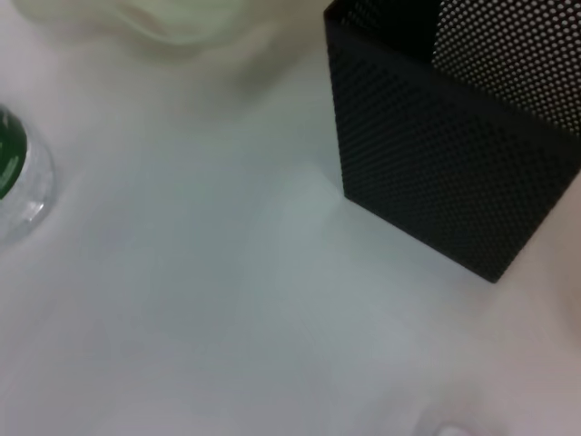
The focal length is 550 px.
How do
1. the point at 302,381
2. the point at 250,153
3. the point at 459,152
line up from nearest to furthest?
the point at 459,152, the point at 302,381, the point at 250,153

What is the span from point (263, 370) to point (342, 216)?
7.1cm

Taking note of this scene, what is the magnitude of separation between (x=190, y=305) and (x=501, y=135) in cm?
14.3

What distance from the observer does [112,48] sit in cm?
29.0

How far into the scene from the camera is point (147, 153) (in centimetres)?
26.1

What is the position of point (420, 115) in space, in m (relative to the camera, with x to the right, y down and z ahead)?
(0.034, -0.029, 0.153)

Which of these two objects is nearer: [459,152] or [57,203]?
[459,152]

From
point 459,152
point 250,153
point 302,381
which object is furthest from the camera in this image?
point 250,153

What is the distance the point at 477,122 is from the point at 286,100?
13.5 centimetres

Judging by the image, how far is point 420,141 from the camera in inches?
6.45

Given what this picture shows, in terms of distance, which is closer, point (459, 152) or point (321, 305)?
point (459, 152)

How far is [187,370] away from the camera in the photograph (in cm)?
22.0

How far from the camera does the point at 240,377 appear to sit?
216 mm

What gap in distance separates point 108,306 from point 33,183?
6.2 centimetres

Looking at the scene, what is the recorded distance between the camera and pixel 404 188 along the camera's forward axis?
197 millimetres

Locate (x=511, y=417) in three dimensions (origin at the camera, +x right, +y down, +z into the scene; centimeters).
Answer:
(7.7, 7.1, 19.9)

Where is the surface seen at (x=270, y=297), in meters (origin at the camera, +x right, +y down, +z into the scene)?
(-0.011, 0.032, 0.226)

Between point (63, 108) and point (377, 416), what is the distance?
209 millimetres

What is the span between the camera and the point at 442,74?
0.135m

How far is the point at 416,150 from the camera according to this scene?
0.170 meters

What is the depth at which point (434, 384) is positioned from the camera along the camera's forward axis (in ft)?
0.676

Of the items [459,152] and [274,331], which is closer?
[459,152]
